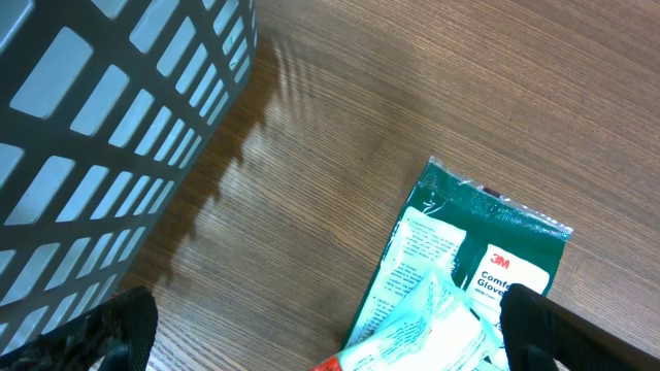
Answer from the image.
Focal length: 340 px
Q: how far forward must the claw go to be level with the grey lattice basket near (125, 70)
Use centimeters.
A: approximately 6 cm
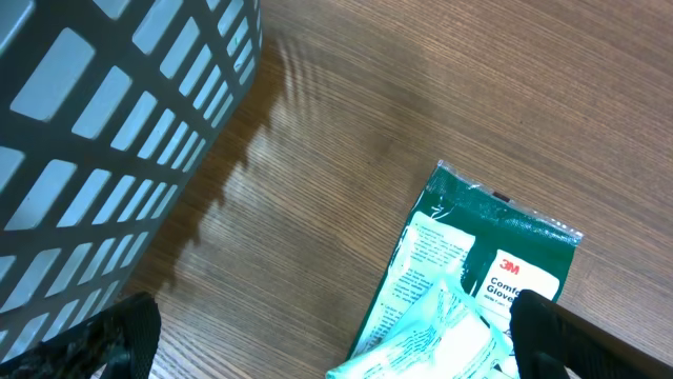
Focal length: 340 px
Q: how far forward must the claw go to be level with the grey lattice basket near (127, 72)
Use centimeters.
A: approximately 6 cm
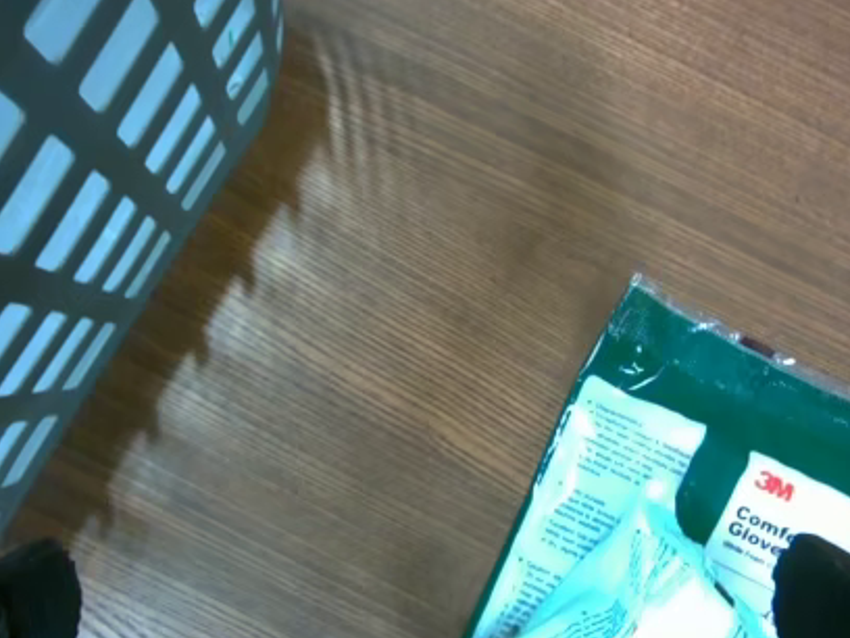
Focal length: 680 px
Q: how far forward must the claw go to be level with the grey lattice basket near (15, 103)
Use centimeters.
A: approximately 6 cm
